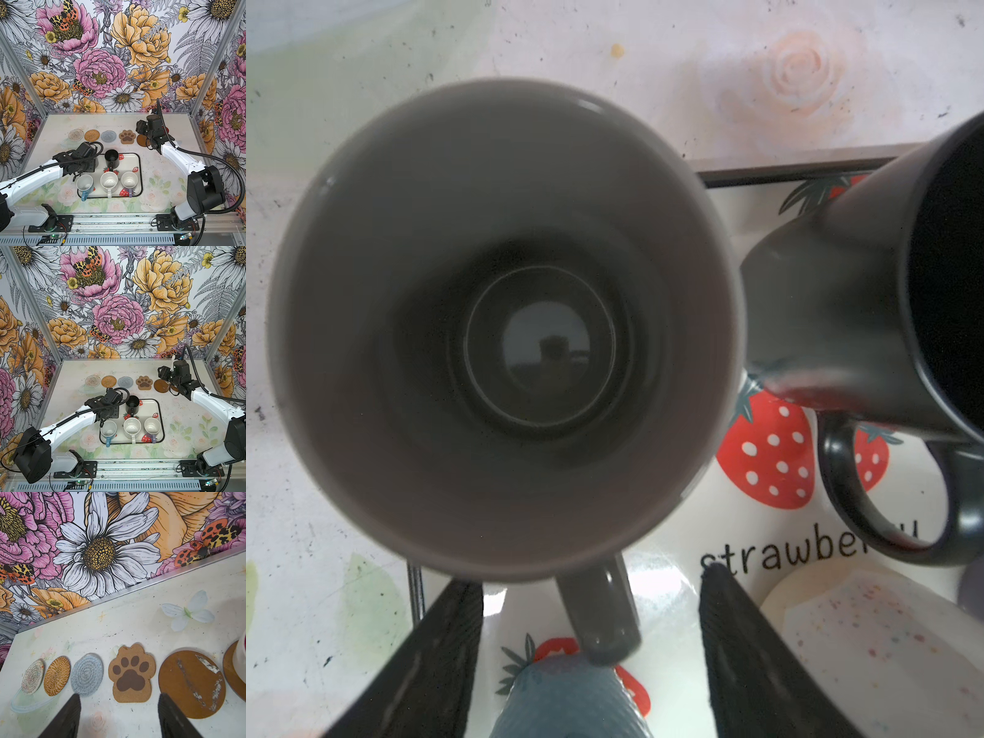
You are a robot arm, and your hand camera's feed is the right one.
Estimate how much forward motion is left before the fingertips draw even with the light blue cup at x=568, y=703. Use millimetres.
That'd be 20 millimetres.
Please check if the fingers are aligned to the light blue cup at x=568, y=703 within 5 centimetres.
no
